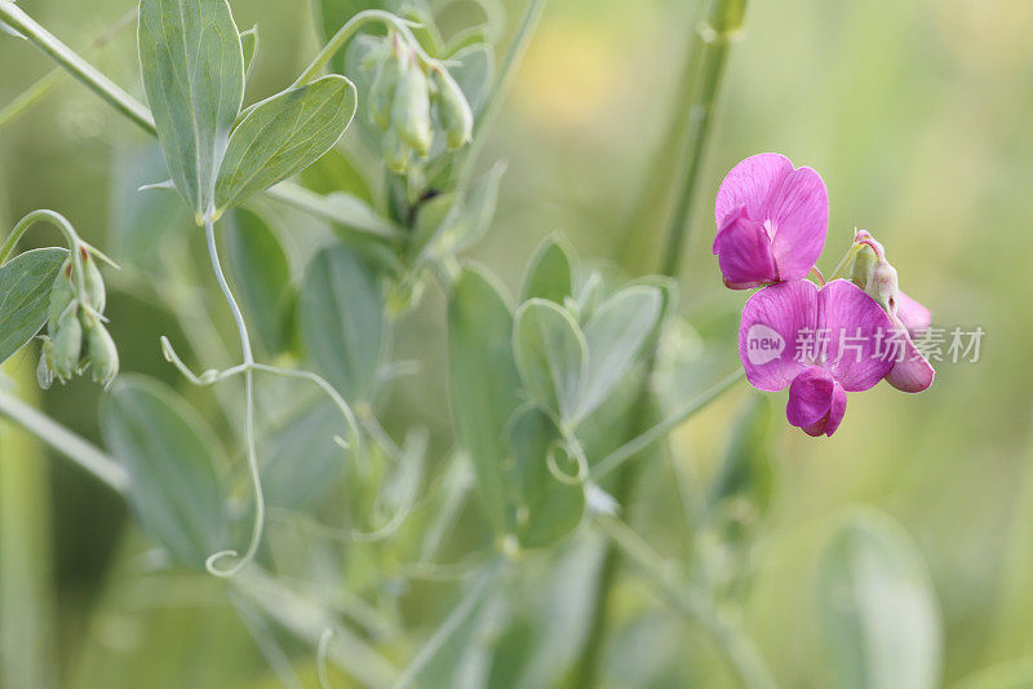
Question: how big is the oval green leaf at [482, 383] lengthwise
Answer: About 4.1cm.

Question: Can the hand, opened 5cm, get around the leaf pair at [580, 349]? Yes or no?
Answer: Yes.

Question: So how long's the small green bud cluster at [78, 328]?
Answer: About 1.5cm.

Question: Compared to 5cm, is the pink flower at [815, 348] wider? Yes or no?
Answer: No.

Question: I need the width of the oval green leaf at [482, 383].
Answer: About 1.0cm.

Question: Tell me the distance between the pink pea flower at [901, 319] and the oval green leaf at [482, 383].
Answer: About 7.0cm.

